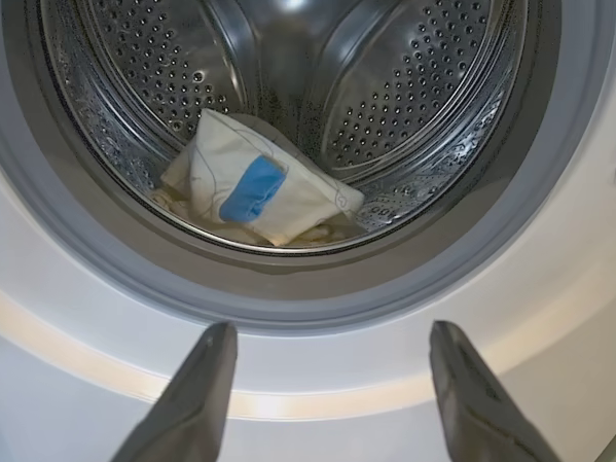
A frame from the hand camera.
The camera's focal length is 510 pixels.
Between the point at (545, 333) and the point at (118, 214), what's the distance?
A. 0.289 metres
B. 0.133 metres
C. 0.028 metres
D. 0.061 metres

A

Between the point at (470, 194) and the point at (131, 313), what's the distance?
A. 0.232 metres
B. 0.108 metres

A

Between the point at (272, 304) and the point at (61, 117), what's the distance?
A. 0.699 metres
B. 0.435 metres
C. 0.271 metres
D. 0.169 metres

D

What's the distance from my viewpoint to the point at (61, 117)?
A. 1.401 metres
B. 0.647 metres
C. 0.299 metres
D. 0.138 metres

C

